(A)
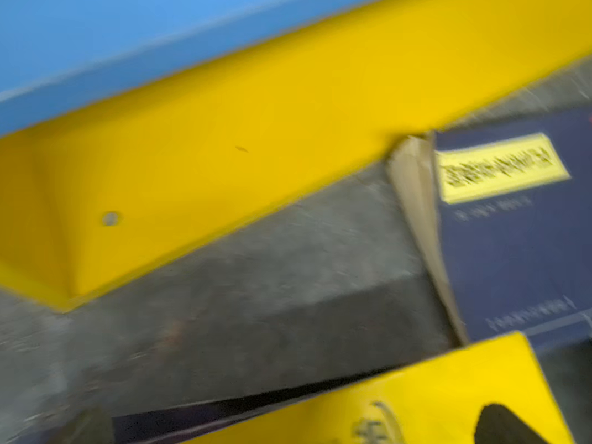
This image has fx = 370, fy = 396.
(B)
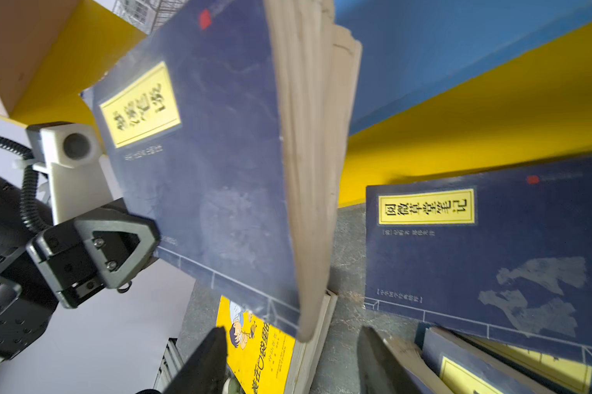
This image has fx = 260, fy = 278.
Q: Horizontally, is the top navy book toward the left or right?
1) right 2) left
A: 2) left
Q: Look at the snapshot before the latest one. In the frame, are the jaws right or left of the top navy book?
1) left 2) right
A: 1) left
